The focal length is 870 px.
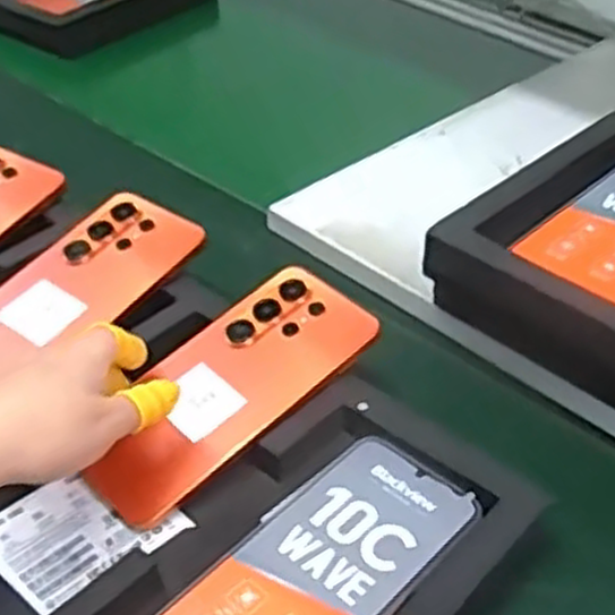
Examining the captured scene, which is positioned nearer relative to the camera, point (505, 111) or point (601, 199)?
point (601, 199)

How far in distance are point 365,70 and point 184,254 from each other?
1.876ft

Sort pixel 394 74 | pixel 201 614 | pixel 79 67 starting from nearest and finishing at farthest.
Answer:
pixel 201 614, pixel 79 67, pixel 394 74

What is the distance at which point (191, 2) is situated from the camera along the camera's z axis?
38.57 inches

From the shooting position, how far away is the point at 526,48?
37.71 inches

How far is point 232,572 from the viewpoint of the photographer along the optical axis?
15.65 inches

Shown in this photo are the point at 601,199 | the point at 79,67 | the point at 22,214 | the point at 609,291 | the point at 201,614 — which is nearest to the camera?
the point at 201,614

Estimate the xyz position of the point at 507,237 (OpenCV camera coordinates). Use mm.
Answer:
(117, -41, 508)

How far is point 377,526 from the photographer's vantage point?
41.2 cm

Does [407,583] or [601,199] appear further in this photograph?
[601,199]

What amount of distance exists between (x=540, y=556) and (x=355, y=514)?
9.6 centimetres

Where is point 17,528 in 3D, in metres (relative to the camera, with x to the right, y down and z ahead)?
(-0.142, 0.110, 0.438)

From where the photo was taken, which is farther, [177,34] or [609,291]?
[177,34]

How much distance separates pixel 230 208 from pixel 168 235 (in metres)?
0.105

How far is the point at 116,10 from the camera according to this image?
3.031 ft

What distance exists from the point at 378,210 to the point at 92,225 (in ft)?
0.642

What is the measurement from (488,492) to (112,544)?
0.187m

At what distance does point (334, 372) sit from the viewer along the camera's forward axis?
0.473 m

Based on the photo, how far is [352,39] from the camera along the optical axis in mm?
1065

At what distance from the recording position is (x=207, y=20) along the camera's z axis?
3.276ft

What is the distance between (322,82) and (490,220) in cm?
60.1

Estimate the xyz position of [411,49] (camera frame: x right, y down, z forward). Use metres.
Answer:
(0.122, -0.292, 1.033)

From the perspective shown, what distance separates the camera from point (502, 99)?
30.56 inches
